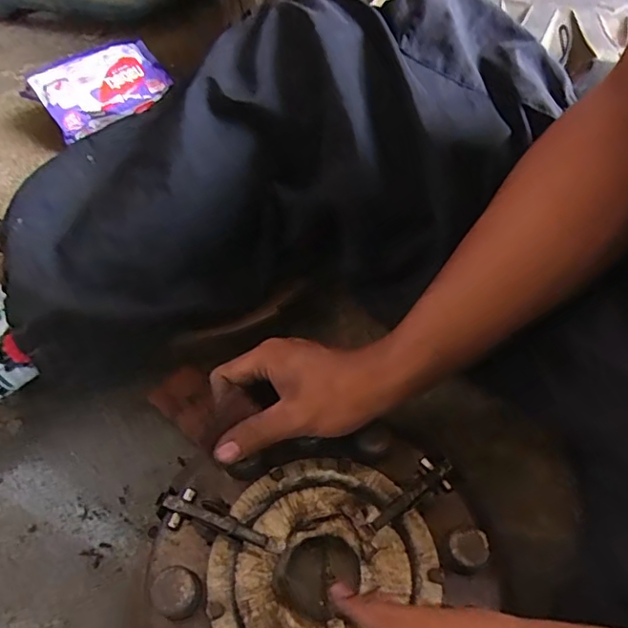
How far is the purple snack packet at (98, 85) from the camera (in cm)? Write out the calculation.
Endpoints: (44, 108), (157, 59)
Actual size ≈ 14.9 cm
Size in pixels = √((157 - 44)² + (108 - 59)²) = 123 px
Focal length ≈ 540 px
Distance = focal length · actual size / size in pixels = 540 · 14.9 / 123 = 65.4 cm
